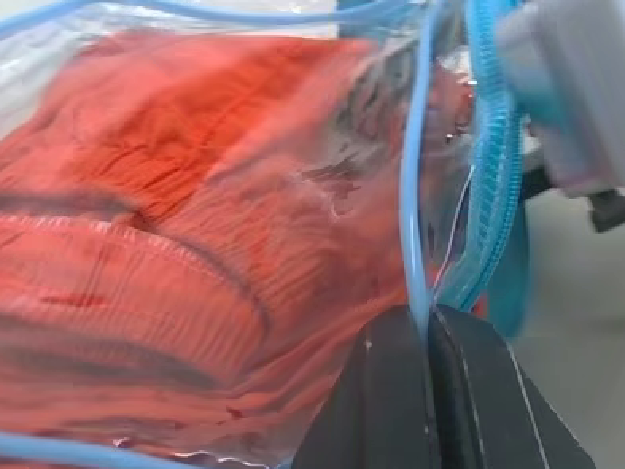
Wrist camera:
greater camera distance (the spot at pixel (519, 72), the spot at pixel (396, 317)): the spot at pixel (519, 72)
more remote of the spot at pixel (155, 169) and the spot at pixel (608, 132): the spot at pixel (155, 169)
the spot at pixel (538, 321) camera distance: 201 millimeters
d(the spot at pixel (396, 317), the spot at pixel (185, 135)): 127 millimeters
